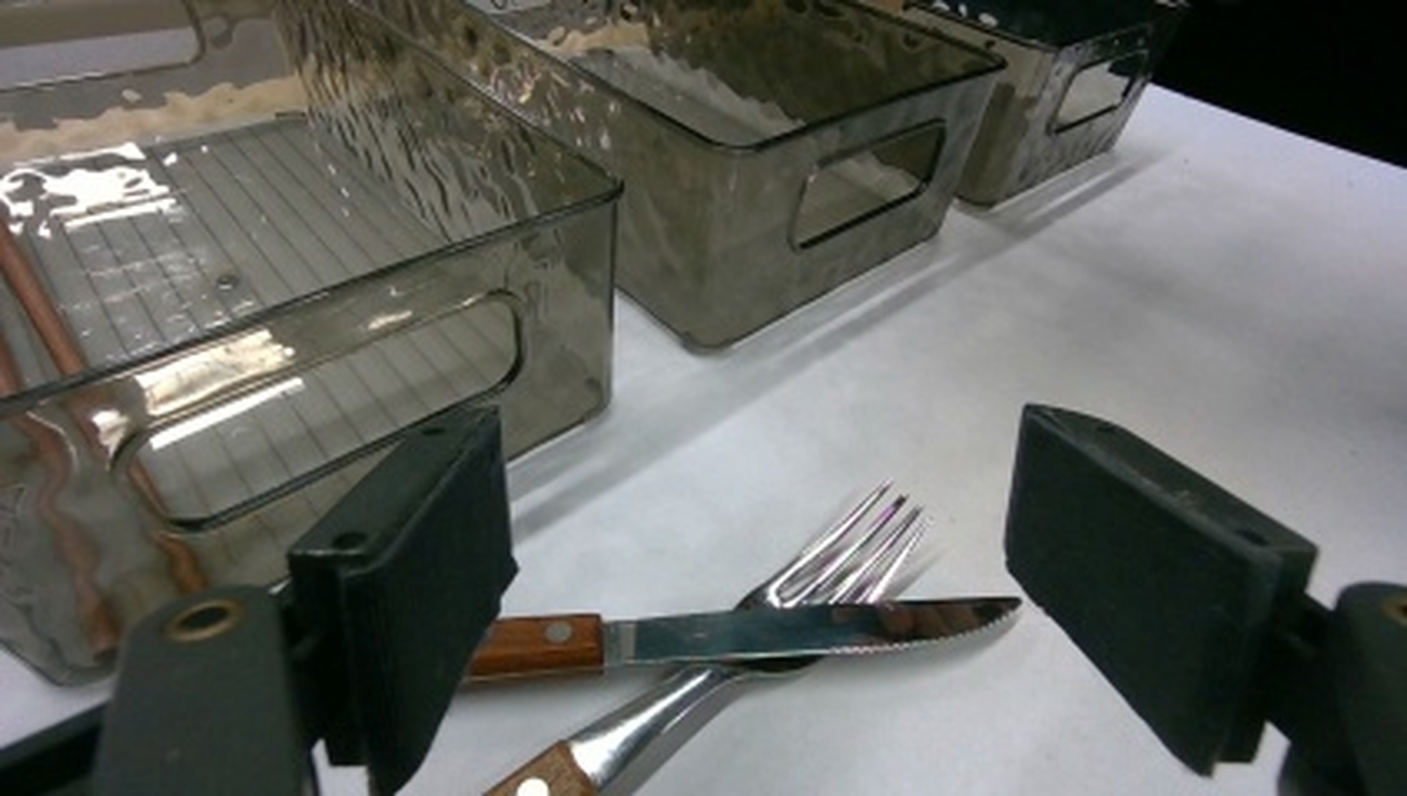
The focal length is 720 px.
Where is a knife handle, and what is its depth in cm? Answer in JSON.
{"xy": [535, 645], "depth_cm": 16.0}
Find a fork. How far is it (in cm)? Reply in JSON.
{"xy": [841, 572], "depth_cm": 19.4}
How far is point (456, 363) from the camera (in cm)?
23.4
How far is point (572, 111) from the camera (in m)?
0.24
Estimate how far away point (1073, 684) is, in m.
0.18
